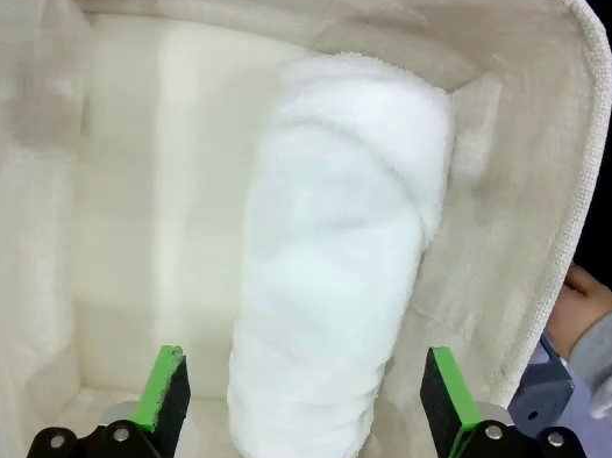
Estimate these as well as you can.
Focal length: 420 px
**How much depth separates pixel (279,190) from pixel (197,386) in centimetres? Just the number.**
10.5

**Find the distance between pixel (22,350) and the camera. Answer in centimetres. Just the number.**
17.1

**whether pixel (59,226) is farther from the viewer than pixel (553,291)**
yes

